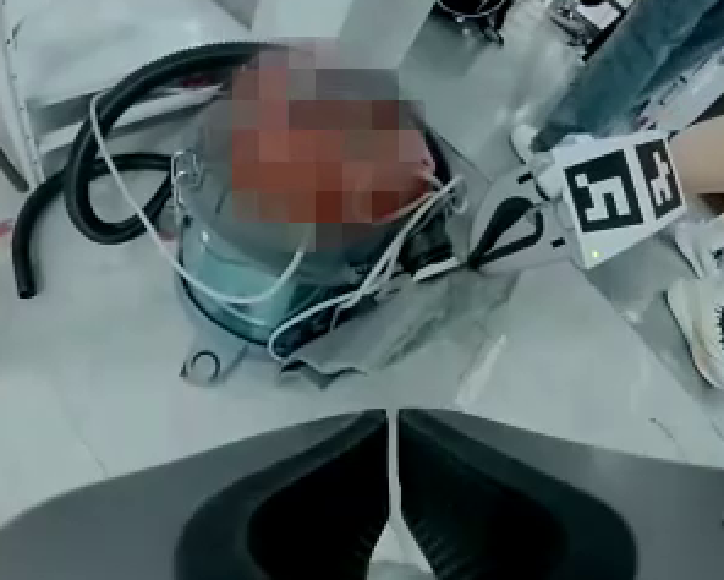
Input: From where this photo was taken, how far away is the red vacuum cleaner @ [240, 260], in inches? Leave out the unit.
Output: 16.0
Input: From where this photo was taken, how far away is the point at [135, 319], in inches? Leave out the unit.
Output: 22.2
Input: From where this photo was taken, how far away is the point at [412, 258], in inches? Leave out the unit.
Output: 15.2
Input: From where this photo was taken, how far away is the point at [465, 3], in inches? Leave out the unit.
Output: 41.5
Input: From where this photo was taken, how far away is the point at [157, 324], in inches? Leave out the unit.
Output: 22.6
